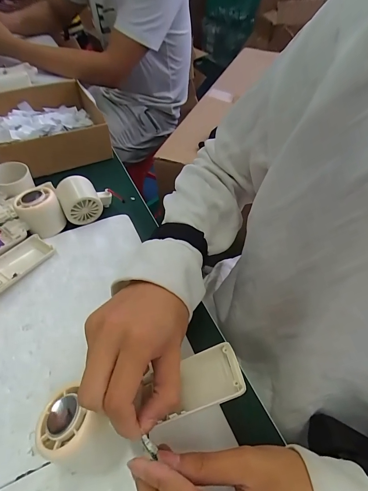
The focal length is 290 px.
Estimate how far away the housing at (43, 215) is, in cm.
41.8
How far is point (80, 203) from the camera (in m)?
0.417
